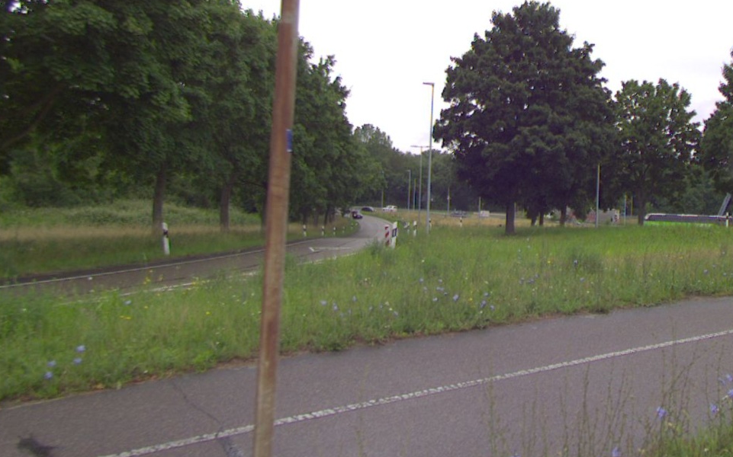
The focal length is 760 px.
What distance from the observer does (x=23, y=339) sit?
265 inches

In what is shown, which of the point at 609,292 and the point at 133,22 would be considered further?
the point at 133,22

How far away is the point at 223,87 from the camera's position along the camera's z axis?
108ft

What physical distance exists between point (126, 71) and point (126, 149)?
5056mm

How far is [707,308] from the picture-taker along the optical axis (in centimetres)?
867

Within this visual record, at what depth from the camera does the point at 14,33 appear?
60.6 ft

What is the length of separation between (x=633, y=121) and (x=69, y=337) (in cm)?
5531

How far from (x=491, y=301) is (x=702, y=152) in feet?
170

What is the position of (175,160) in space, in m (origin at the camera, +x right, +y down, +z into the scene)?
(-6.97, -2.45, 29.28)

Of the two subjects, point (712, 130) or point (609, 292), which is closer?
point (609, 292)

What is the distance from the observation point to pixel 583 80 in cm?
4670

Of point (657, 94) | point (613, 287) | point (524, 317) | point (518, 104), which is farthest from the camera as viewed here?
point (657, 94)

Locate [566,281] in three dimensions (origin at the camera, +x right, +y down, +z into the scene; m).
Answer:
(2.76, 0.71, 10.21)

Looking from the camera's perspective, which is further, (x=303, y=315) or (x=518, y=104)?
(x=518, y=104)

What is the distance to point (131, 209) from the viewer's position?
80.7m

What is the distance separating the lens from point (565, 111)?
44852mm

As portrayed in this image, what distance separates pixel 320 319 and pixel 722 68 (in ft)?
177

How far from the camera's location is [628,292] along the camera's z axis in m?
9.24

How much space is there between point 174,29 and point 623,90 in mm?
47512

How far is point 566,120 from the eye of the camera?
43.2m

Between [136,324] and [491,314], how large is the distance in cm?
340

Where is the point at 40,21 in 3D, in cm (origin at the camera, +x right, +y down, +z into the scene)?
(-739, -459, 1845)

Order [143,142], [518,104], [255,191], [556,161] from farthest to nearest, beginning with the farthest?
[255,191] → [518,104] → [556,161] → [143,142]
